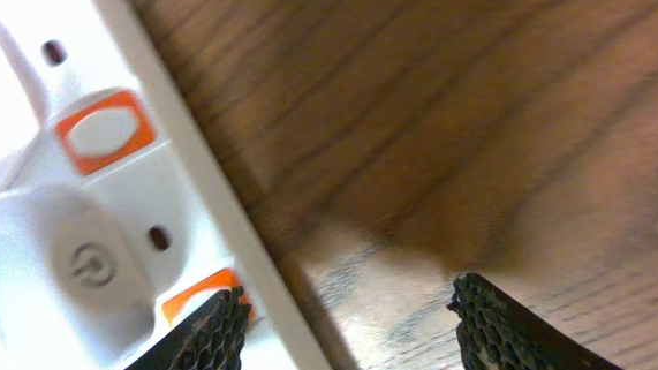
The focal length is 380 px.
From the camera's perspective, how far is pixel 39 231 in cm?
7.2

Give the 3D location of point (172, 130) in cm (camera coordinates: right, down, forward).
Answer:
(-4.2, -1.5, 10.1)

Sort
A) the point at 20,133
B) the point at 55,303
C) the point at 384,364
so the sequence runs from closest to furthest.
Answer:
the point at 55,303, the point at 20,133, the point at 384,364

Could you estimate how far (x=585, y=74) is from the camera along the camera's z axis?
9.2 cm

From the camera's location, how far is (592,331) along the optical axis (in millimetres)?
101

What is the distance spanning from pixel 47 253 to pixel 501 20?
0.374ft

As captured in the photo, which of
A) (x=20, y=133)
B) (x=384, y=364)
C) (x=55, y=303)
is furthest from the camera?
(x=384, y=364)

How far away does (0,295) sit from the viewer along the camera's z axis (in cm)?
6.7

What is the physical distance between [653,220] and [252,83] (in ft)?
0.374

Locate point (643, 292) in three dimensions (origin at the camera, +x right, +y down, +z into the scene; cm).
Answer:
(8.3, 2.8, 9.7)

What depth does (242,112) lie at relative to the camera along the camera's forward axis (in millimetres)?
112

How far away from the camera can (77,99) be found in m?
0.095

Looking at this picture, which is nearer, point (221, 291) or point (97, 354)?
point (97, 354)

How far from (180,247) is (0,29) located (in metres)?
0.070

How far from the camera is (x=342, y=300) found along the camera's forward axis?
114 mm

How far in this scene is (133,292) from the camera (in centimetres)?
8.2

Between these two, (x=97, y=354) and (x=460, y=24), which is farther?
(x=460, y=24)

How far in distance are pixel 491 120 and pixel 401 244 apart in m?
0.042

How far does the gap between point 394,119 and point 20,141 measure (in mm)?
97

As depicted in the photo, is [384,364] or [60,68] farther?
[384,364]

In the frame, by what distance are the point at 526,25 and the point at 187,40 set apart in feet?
0.310

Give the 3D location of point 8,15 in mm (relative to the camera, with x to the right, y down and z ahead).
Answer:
(-80, -42, 93)

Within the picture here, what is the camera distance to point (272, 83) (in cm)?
10.8
